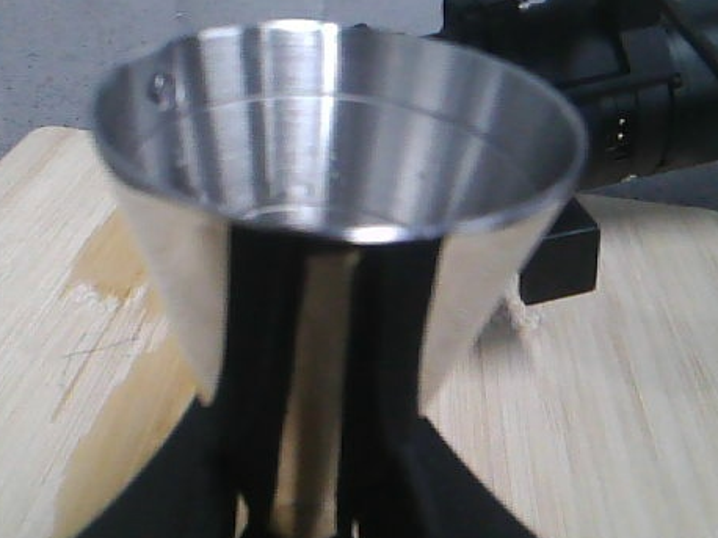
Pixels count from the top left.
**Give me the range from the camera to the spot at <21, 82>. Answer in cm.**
Approximately 37.4 cm

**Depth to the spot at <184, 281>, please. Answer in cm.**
Approximately 6.6 cm

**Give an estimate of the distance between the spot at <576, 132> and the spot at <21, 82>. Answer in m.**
Approximately 0.361 m

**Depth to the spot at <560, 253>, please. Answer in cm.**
Approximately 18.9 cm

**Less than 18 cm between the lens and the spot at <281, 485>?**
Yes

